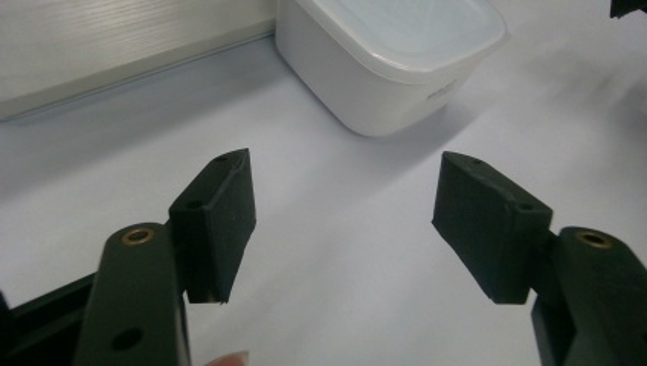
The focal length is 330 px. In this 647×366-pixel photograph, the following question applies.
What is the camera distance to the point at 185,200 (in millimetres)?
78

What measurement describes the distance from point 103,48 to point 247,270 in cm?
15.6

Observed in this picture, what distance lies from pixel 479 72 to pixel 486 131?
7.0cm

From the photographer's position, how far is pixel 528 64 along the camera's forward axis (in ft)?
1.00

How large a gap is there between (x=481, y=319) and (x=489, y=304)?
1.1cm

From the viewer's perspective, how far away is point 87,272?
14.4 cm

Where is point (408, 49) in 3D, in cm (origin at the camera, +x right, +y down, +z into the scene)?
(4.3, -6.8, 16.8)

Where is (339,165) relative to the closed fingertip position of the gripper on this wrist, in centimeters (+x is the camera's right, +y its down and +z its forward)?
(0.5, -0.6, 9.5)

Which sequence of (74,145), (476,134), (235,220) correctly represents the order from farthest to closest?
(476,134), (74,145), (235,220)

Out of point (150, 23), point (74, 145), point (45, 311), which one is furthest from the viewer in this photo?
point (150, 23)

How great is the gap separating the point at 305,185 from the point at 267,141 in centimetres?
3.7

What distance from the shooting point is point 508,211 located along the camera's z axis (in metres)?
0.08

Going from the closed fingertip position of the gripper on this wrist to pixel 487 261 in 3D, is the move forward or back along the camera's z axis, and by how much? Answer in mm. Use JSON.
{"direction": "back", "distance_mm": 23}

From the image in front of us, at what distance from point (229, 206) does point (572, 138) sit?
0.955ft

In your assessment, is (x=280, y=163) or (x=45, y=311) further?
(x=280, y=163)

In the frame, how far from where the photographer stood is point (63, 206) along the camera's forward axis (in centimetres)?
15.6

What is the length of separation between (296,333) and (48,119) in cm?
17.2

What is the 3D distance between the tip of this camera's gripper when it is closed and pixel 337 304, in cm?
8.1

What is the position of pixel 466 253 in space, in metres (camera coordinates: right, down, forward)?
(0.040, 0.020, 0.093)

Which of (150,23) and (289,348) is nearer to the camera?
(289,348)

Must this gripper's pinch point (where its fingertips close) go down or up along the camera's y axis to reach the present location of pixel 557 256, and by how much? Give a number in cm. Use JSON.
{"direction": "down", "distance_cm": 2.0}

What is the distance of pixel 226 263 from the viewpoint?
0.276 feet

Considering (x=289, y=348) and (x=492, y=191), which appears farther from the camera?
(x=289, y=348)

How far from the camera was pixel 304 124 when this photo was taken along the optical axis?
21.3 centimetres

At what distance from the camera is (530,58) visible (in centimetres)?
31.3

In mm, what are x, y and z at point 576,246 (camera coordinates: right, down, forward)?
(52, 13, 68)

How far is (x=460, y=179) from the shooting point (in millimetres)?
96
